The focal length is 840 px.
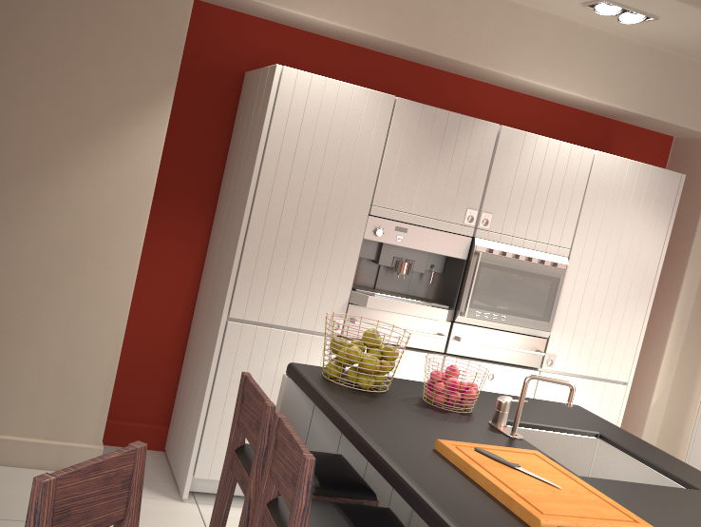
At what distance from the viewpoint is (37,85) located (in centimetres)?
403

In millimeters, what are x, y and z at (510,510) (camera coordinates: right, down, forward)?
(417, 644, 2225)

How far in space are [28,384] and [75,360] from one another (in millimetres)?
258

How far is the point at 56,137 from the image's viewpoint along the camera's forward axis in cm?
410

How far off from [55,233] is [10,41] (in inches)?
37.3

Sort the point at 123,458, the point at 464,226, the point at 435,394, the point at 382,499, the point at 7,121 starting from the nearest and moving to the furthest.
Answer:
the point at 123,458
the point at 435,394
the point at 382,499
the point at 7,121
the point at 464,226

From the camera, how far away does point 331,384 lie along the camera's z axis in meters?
3.14

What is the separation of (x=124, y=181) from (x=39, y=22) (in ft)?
2.81

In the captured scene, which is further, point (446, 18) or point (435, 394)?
point (446, 18)

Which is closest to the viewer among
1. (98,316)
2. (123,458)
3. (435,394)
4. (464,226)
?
(123,458)

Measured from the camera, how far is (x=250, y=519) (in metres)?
2.75

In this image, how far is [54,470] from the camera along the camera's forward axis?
14.2ft

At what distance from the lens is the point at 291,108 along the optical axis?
4.17 metres

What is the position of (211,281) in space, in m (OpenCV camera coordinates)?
(-0.77, 0.10, 4.61)

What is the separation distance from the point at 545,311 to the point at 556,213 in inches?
21.9

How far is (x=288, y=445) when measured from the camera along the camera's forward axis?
97.4 inches

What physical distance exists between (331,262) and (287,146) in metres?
0.64

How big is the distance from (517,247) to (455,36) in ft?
4.03

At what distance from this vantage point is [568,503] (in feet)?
7.50

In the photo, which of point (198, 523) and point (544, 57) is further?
point (544, 57)

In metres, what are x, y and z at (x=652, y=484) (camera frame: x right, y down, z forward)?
(0.99, 0.72, 2.81)

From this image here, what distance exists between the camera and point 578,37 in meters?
4.99

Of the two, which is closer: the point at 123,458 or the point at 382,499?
the point at 123,458
